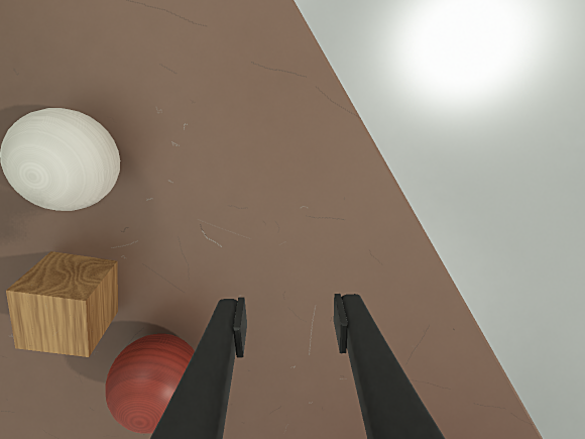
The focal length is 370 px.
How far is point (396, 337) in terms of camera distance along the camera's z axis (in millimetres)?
301

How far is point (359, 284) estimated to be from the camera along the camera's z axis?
278 millimetres

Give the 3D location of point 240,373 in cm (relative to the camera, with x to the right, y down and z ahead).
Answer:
(-4.5, 13.3, 31.5)

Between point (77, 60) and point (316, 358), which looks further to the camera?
point (316, 358)

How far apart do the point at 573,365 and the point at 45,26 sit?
71.55 inches

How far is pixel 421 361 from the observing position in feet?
1.027

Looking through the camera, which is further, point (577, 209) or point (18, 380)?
point (577, 209)

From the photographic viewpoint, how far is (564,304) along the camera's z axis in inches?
50.02

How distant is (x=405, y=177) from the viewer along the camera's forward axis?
1.063 meters

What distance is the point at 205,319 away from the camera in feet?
0.950

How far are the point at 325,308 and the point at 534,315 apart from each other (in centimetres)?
132.2

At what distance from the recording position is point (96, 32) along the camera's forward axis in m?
0.203

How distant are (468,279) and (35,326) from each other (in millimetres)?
1245

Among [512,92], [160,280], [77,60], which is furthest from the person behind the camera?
[512,92]

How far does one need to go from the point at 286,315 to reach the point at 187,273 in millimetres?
84

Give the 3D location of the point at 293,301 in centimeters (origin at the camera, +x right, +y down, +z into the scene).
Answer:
(0.0, 6.3, 28.4)

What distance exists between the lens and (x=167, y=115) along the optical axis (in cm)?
22.3
